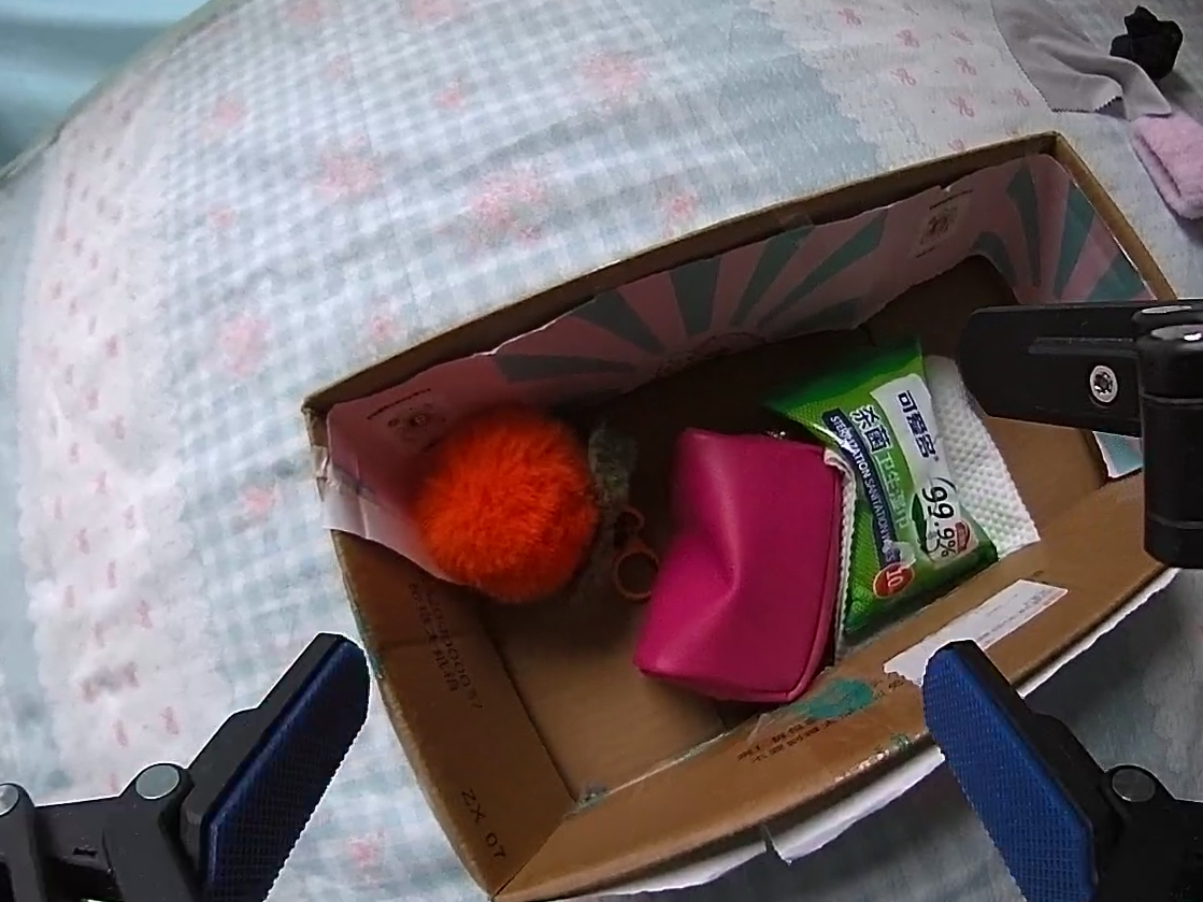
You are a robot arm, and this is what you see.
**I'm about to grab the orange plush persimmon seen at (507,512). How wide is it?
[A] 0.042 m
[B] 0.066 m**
B

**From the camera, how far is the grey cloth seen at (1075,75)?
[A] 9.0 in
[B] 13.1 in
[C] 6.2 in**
B

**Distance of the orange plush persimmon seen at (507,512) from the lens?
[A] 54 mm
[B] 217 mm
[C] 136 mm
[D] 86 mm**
B

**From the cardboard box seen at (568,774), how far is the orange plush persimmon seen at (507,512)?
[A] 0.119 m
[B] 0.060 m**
A

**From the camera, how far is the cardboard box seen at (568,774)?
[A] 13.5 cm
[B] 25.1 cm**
B

